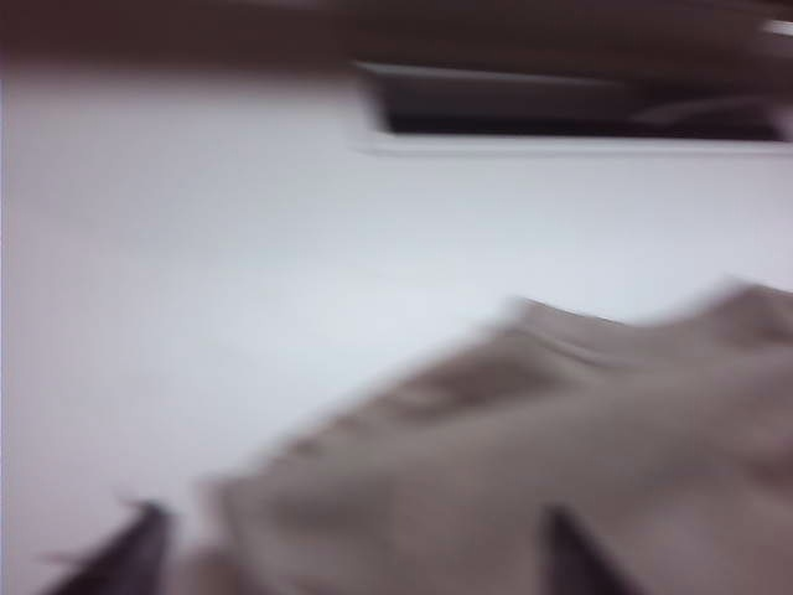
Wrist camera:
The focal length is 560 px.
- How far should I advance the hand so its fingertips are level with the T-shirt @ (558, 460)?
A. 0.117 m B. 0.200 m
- A.
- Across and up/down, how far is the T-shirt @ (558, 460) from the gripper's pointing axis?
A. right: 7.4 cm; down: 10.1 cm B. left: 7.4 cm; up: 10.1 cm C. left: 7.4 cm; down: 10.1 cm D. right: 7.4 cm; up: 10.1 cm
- A.
